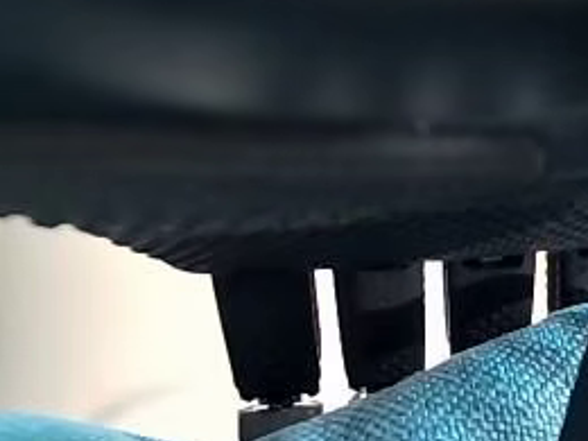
The z-distance from the camera to the surface at (14, 143) is 7.2 cm.
The photo places the surface at (394, 130) at a depth of 6.4 cm.
The distance of the surface at (324, 236) from the surface at (141, 195) is about 2.2 cm.
